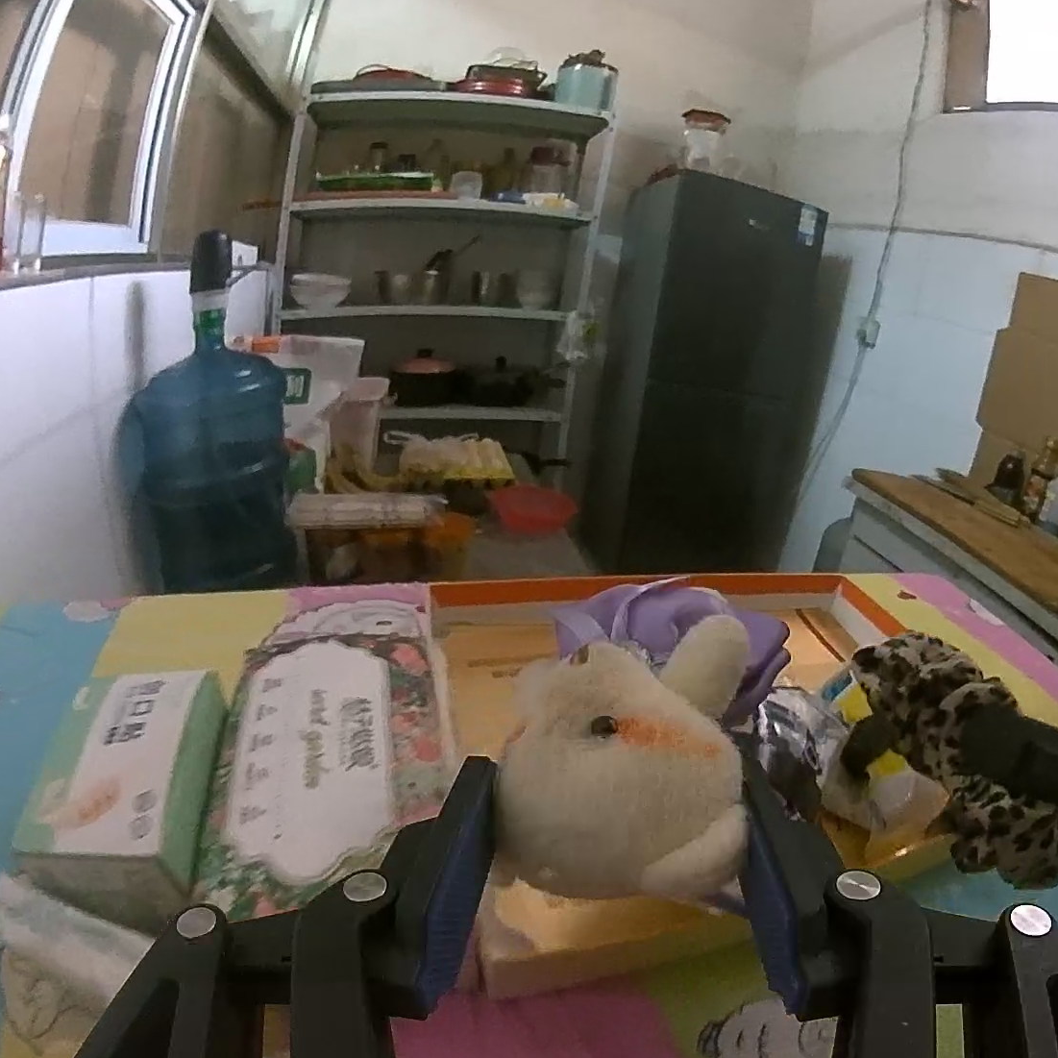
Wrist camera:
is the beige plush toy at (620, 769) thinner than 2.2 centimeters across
No.
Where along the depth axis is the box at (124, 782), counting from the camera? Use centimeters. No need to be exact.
Around 13 centimeters.
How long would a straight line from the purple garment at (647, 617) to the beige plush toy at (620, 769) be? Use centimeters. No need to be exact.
Around 5 centimeters.
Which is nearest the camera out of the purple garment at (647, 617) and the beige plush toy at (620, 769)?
The beige plush toy.
